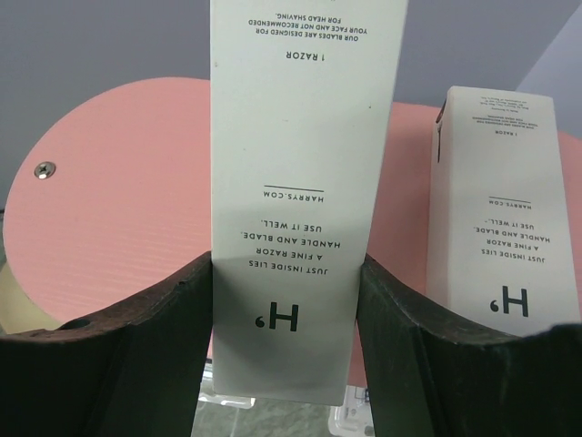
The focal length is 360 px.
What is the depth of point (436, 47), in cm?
41.4
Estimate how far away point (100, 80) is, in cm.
39.9
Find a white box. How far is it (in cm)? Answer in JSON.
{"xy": [304, 68], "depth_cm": 10.6}
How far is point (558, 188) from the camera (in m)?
0.176
